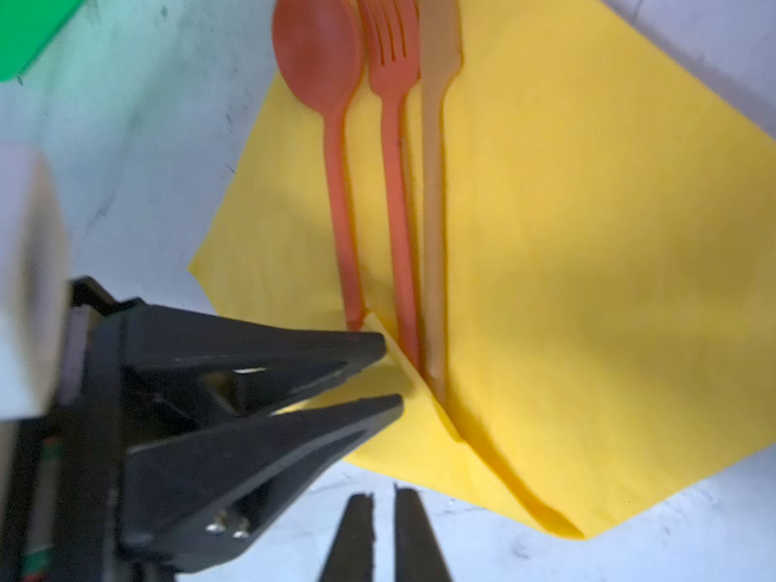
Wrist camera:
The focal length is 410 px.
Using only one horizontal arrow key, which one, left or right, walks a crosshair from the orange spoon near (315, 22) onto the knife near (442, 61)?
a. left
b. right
b
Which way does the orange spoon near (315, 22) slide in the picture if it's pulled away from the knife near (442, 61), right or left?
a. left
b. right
a
